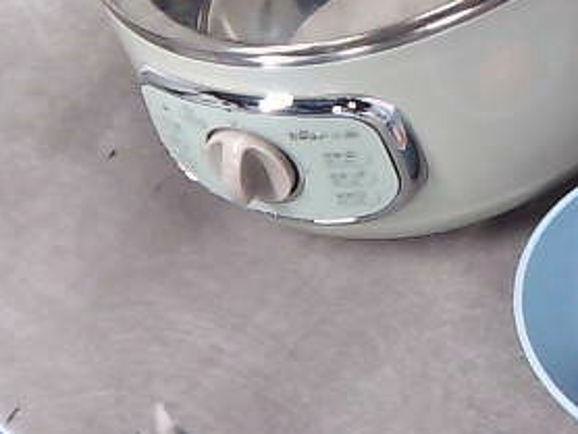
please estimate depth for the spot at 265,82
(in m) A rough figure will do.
0.34

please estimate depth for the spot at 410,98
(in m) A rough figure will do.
0.34

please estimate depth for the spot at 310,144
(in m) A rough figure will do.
0.35

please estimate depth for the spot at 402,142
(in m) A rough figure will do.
0.35

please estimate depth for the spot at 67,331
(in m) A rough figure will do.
0.46

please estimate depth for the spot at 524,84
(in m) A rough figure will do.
0.34

